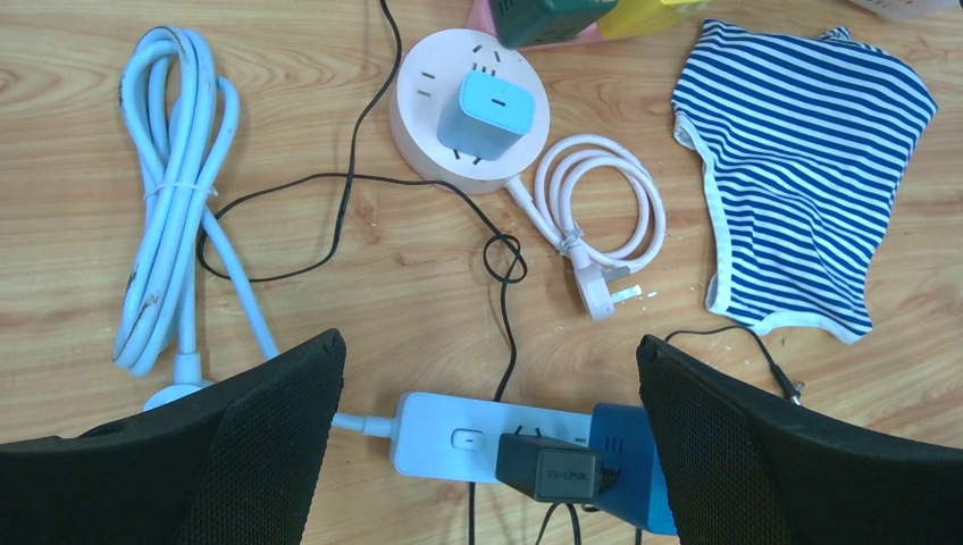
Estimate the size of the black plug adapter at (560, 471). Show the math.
Actual size ≈ 5.6 cm
Endpoints: (497, 461), (602, 478)
Size in pixels = √((602 - 497)² + (478 - 461)²) = 106 px
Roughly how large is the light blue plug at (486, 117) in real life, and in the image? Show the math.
Actual size ≈ 4.4 cm
Endpoints: (448, 102), (525, 133)
Size in pixels = √((525 - 448)² + (133 - 102)²) = 83 px
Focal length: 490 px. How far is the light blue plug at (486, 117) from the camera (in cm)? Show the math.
Distance from the camera = focal length × actual size / size in pixels = 490 × 4.4 / 83 = 26.0 cm
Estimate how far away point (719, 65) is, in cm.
40.0
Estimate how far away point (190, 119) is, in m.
0.241
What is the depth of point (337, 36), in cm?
30.9
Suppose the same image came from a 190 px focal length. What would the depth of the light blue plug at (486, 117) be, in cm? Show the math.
Distance from the camera = focal length × actual size / size in pixels = 190 × 4.4 / 83 = 10.1 cm
